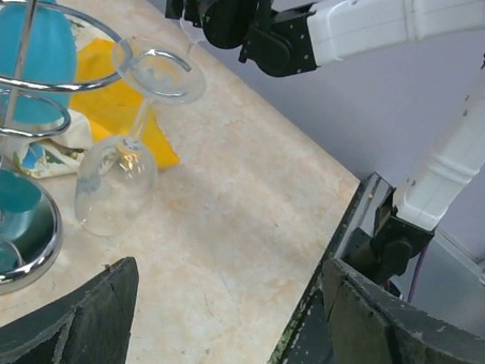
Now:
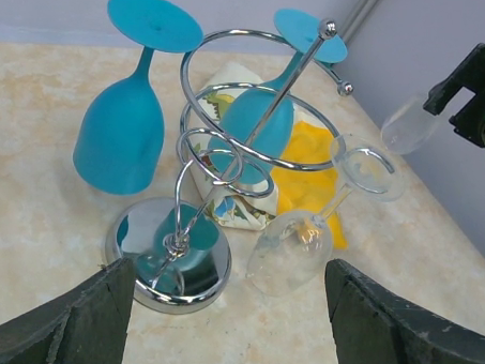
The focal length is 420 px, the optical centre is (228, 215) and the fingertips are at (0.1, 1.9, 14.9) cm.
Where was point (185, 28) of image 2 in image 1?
out of view
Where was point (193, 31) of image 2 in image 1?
out of view
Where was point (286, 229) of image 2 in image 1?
[104, 162]
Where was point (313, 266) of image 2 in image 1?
[143, 191]
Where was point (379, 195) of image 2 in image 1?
[181, 98]
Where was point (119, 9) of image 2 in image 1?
out of view
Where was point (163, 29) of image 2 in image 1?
out of view
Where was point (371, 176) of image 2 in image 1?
[167, 79]
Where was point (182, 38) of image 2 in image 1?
out of view
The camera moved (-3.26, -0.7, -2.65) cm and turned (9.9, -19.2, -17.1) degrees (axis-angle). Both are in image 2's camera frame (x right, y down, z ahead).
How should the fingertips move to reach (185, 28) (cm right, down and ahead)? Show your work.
Same point in image 1: out of view, so can't triangulate
Depth ≈ 32.7 cm
Right of the camera = (x - centre x) * depth / focal length = (185 - 228) * 32.7 / 420 = -3.3 cm
Down from the camera = (y - centre y) * depth / focal length = (28 - 215) * 32.7 / 420 = -14.6 cm
Offset = (right, down, depth) - fingertips = (-3.3, -14.6, 32.7) - (0.1, 1.9, 14.9) = (-3.4, -16.5, 17.8) cm
Between the fingers? no
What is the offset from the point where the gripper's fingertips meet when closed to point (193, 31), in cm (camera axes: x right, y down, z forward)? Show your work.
Same point in image 1: out of view, so can't triangulate
Depth ≈ 32.9 cm
Right of the camera ≈ -2.8 cm
Down from the camera ≈ -14.6 cm
Offset = (right, down, depth) - fingertips = (-2.8, -14.6, 32.9) - (0.1, 1.9, 14.9) = (-2.9, -16.5, 18.0) cm
Between the fingers? no
